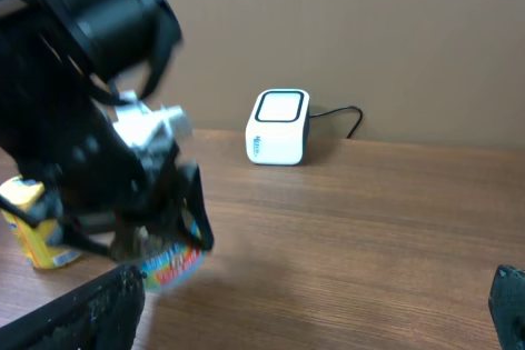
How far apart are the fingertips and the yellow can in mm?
about 384 mm
